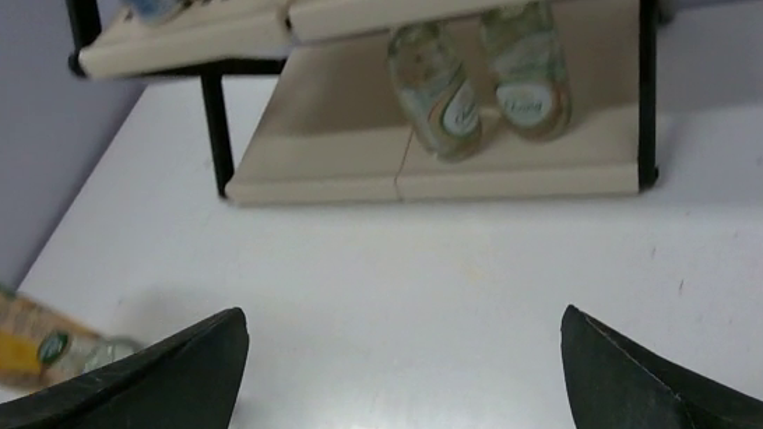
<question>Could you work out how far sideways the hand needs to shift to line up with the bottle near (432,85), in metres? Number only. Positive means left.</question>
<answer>-0.013</answer>
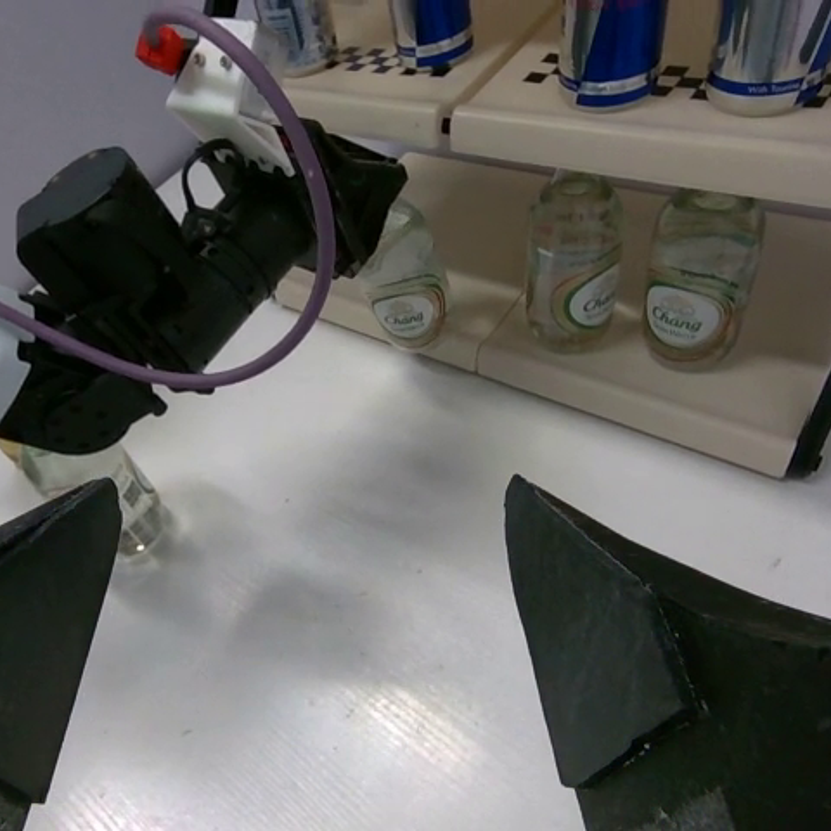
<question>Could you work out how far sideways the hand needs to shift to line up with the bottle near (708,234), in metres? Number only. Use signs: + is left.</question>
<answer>-0.233</answer>
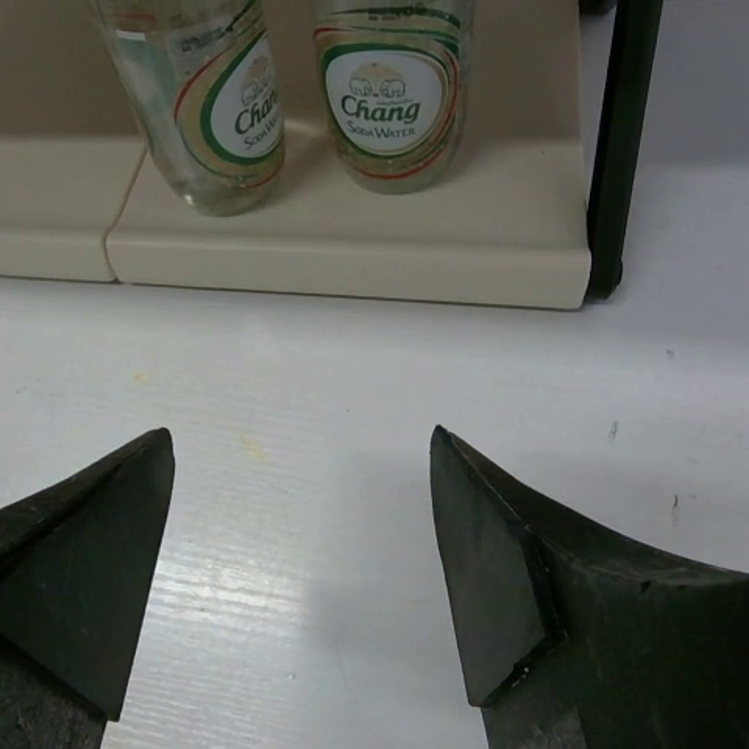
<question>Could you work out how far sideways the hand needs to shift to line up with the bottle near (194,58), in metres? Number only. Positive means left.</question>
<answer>0.043</answer>
